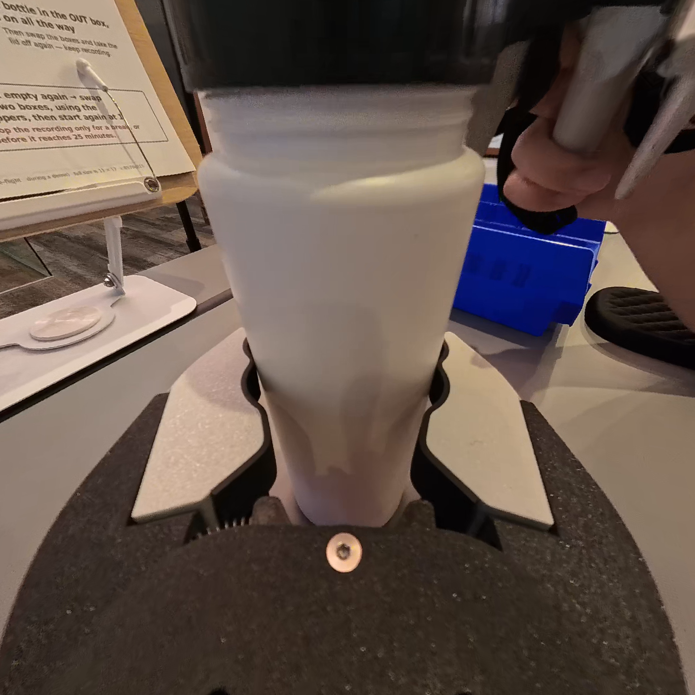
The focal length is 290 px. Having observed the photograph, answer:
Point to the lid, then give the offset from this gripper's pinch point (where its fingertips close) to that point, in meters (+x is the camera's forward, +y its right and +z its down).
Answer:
(338, 41), offset (-0.102, 0.000, -0.036)

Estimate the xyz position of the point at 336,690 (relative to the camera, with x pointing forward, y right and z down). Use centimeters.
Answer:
(3.6, -0.1, 4.3)

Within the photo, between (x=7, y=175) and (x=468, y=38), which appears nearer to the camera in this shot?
(x=468, y=38)

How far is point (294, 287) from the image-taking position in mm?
67

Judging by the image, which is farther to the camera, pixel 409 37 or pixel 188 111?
pixel 188 111

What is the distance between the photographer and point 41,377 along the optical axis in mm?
263

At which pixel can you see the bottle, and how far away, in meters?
(338, 270), 0.062 meters

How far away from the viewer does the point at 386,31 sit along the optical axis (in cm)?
4.2

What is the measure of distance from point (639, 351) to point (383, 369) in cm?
36.0

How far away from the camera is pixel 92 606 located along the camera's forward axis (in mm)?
46

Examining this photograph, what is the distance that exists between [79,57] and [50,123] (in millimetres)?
64

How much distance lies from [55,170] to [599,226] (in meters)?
0.564

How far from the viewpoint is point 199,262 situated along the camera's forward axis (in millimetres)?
468

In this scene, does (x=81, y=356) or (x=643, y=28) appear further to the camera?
(x=81, y=356)

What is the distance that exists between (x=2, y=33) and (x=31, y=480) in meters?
0.306

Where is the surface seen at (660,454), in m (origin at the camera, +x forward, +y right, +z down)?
(0.213, 0.228, 0.078)

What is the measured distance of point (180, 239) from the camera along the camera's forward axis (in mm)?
2565

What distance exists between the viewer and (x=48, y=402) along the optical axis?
247 mm

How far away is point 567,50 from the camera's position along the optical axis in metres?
0.123
